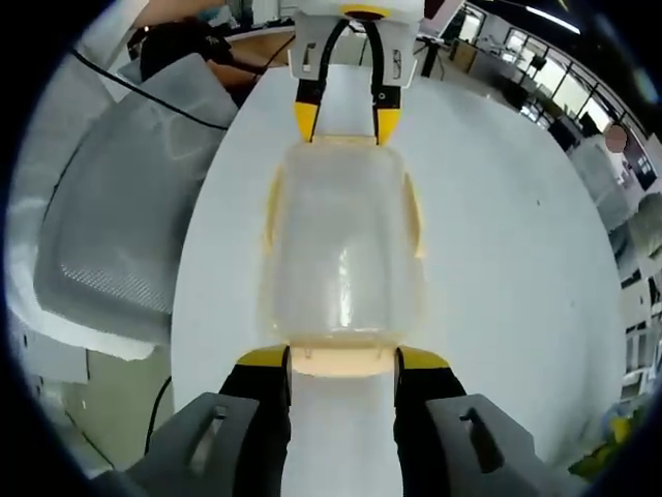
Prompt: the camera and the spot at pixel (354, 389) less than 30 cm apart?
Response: yes

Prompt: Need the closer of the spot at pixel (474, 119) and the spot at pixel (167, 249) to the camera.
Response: the spot at pixel (167, 249)

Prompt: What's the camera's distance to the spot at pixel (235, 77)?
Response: approximately 54.1 cm

